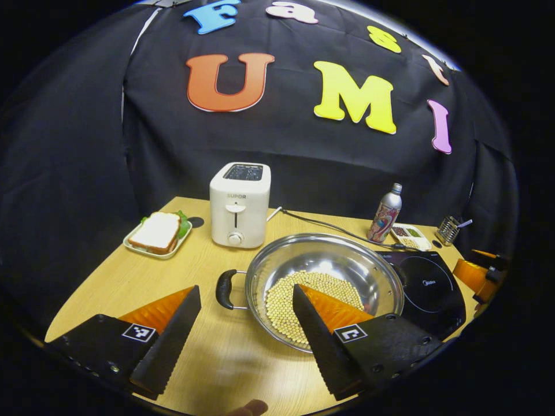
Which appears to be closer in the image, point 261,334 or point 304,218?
point 261,334

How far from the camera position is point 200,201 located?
540 millimetres

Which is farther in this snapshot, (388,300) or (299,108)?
(299,108)

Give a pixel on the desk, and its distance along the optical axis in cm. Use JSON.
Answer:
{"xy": [114, 283], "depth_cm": 20.4}

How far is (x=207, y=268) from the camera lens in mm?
307

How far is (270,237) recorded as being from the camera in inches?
17.29

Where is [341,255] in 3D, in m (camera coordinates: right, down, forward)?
(0.127, 0.101, 0.333)

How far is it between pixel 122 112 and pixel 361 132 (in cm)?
90.0

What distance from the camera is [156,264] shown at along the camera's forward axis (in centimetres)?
28.0

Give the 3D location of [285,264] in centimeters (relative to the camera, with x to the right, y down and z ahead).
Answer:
(1.7, 11.4, 31.7)

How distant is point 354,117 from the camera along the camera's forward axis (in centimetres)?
55.5

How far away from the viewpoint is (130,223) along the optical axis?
1.796 ft

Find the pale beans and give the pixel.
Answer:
(288, 300)

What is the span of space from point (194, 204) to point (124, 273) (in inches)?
12.59

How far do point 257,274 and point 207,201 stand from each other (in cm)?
36.8

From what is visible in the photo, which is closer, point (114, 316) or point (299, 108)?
point (114, 316)

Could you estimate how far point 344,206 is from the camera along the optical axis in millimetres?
688

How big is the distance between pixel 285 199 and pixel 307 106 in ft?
1.269

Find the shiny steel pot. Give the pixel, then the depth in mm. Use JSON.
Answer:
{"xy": [326, 286], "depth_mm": 300}

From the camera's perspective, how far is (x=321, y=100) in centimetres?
53.0
